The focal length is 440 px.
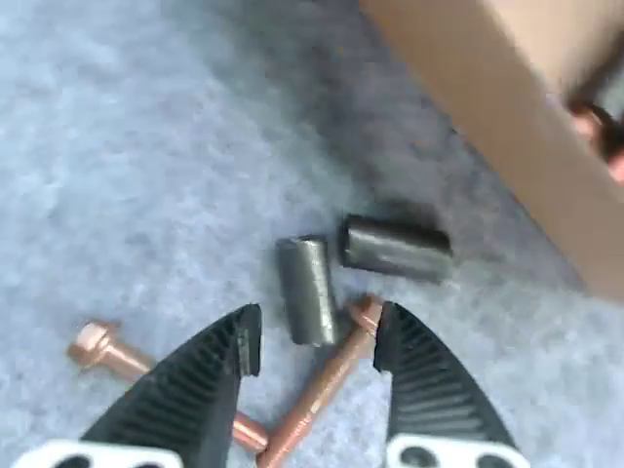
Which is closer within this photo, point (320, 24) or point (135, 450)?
point (135, 450)

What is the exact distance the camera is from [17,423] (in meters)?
0.158

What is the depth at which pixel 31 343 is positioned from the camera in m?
0.156

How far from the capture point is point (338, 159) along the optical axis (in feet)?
0.510

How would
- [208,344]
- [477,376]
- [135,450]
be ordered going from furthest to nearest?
[477,376] → [208,344] → [135,450]

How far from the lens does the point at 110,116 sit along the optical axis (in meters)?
0.149

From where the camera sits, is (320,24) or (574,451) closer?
(320,24)

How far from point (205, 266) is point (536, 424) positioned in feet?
0.460

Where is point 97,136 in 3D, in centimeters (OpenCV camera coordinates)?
(-7.0, -3.0, 15.0)

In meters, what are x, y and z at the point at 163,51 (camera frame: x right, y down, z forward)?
(-0.047, -0.058, 0.148)

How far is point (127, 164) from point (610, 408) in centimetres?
20.3

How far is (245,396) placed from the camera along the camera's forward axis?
0.163 metres

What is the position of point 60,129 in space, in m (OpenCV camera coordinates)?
(-0.082, -0.032, 0.149)

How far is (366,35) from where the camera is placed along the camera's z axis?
0.152 meters

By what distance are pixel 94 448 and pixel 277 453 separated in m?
0.102

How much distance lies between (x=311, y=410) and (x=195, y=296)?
58 millimetres

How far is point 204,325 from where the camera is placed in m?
0.159

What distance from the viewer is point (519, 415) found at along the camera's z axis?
171 millimetres

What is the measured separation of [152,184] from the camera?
5.98 inches

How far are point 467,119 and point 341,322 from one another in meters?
0.082

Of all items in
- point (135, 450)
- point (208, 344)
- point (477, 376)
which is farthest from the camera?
point (477, 376)

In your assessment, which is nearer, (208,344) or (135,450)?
(135,450)

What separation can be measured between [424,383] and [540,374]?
104 mm
